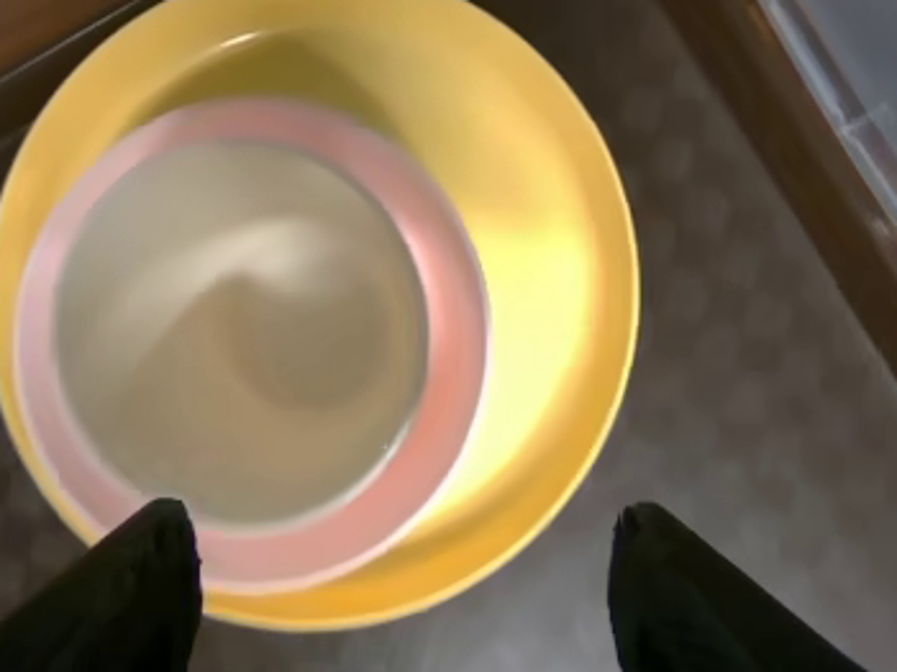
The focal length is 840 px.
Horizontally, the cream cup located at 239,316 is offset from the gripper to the left.
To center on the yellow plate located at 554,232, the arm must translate right.
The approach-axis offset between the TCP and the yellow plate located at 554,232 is 146 mm.
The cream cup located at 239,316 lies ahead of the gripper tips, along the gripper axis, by 76 mm.
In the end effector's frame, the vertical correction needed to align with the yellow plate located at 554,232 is 27 mm down.
